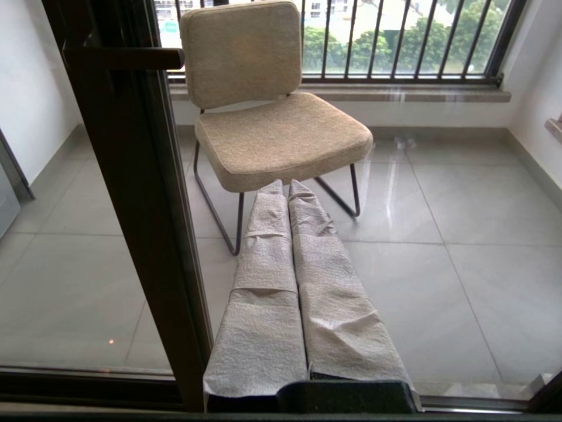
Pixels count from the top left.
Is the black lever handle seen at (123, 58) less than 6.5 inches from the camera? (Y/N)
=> N
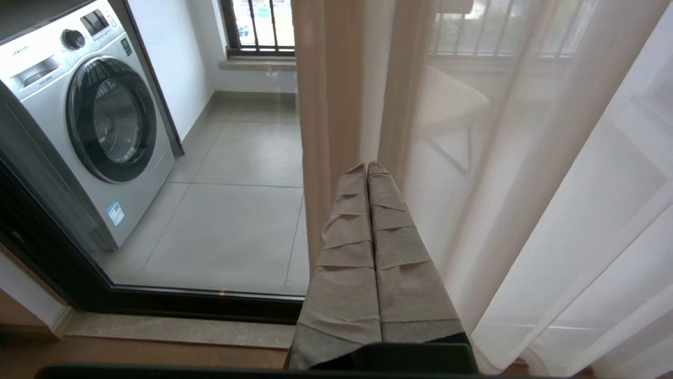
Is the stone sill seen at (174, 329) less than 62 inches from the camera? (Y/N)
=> Y
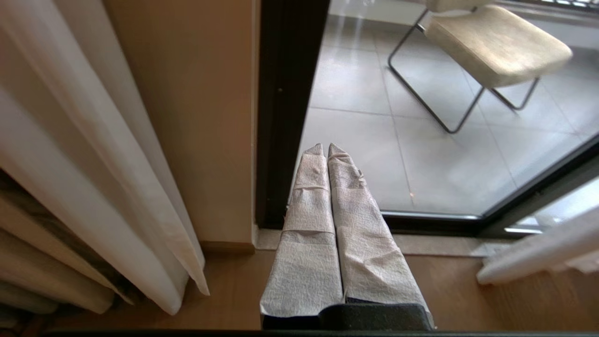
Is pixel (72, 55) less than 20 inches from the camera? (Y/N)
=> Y
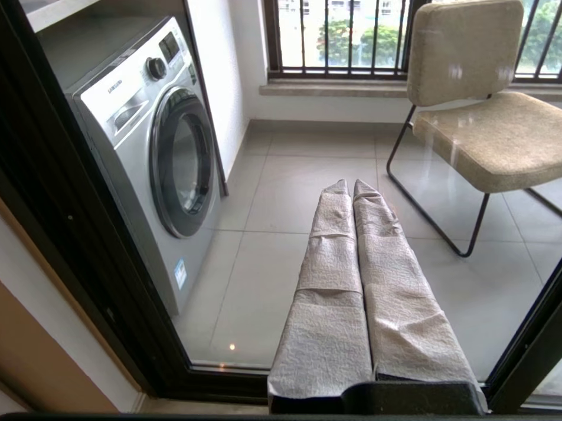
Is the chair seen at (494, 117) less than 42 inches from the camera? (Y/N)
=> N
